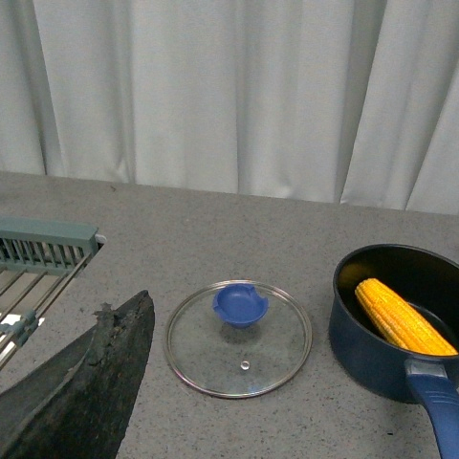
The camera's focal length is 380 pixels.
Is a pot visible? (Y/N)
Y
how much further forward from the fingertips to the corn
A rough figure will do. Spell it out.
Twenty-three centimetres
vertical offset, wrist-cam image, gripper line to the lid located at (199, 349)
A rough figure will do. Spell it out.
Down: twenty-six centimetres
